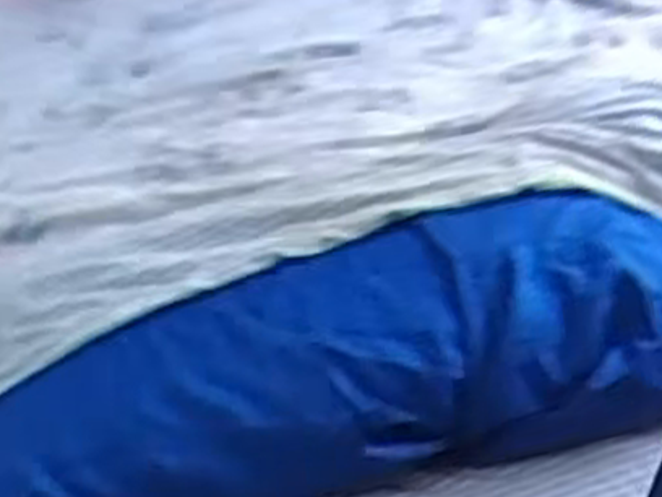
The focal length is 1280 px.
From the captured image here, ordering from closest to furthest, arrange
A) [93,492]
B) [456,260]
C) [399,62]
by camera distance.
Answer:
[93,492], [456,260], [399,62]

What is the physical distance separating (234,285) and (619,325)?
0.328 meters

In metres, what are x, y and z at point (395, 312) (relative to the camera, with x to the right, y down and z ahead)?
(0.053, 0.053, 1.054)

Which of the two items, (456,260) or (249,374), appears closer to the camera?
(249,374)

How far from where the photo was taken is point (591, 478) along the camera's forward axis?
107.4 centimetres

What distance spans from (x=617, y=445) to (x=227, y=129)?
76.4cm

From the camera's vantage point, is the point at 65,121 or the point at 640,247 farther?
the point at 65,121

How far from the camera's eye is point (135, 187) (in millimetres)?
1553

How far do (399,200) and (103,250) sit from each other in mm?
271

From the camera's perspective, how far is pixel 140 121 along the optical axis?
5.779 ft

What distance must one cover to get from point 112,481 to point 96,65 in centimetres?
106.0

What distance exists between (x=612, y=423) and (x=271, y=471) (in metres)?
0.299

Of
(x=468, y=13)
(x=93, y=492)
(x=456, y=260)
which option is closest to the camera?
(x=93, y=492)

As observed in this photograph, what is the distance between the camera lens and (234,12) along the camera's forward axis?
2079 millimetres

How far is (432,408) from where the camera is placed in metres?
1.030

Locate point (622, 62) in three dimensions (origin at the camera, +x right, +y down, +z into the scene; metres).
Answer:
(0.460, -0.294, 2.020)

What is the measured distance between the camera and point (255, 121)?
65.95 inches

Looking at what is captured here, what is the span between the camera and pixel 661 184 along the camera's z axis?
135.2 cm

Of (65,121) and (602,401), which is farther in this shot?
(65,121)

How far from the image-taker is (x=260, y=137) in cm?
164.0

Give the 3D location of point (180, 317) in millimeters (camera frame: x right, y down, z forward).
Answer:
(-122, 57, 1059)

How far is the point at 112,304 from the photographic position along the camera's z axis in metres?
1.085

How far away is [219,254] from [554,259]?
29.1 centimetres
